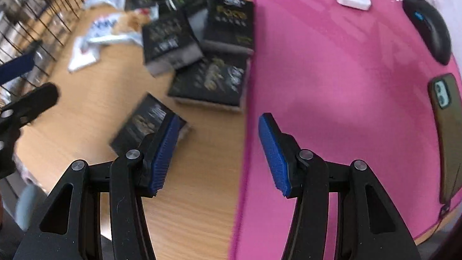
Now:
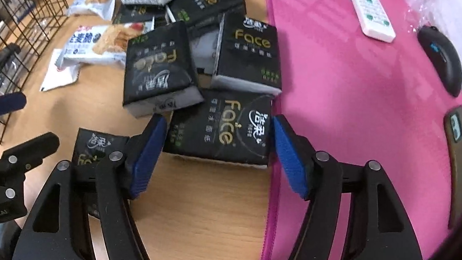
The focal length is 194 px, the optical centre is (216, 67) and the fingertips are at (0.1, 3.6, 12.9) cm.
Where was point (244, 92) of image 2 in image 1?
[224, 52]
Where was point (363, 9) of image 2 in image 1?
out of view
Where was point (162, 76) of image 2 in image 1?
[173, 40]
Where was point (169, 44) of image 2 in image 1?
[173, 21]
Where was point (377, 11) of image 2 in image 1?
out of view
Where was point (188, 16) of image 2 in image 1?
[183, 0]
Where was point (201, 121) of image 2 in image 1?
[193, 72]
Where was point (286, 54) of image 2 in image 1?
[263, 23]
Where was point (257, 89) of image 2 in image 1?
[234, 49]
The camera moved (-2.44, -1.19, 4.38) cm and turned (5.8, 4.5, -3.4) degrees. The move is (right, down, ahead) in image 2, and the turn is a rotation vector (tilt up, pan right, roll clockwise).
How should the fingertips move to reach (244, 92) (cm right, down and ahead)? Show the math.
Same point in image 1: (224, 52)
Lens distortion: small
Corrected for the turn = (224, 52) rotated by (-5.8, -4.5, 3.4) degrees = (209, 72)
Shift in x = 209 - 244 = -35 px
Pixels from centre = 209 - 216 = -7 px
Depth = (focal length · move right - pixels from centre · move ahead) / shift = (194 · (-2.44) - (-7) · 4.38) / (-35) = (-473.36 - (-30.66)) / (-35) = -442.7 / (-35) = 12.6 cm
Right of the camera = (x - centre x) · depth / focal length = (244 - 216) · 12.6 / 194 = 1.8 cm
Down from the camera = (y - centre y) · depth / focal length = (92 - 67) · 12.6 / 194 = 1.6 cm
Offset = (right, down, depth) - fingertips = (1.8, 1.6, 12.6) - (0.1, 3.6, 12.9) = (1.7, -2.0, -0.3) cm
Between the fingers? no
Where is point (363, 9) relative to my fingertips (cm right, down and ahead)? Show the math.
Same point in image 1: out of view, so can't triangulate
Depth by eye ≈ 16.6 cm
Right of the camera ≈ 16.6 cm
Down from the camera ≈ -6.6 cm
Offset = (right, down, depth) - fingertips = (16.6, -6.6, 16.6) - (0.1, 3.6, 12.9) = (16.5, -10.2, 3.7) cm
Between the fingers? no
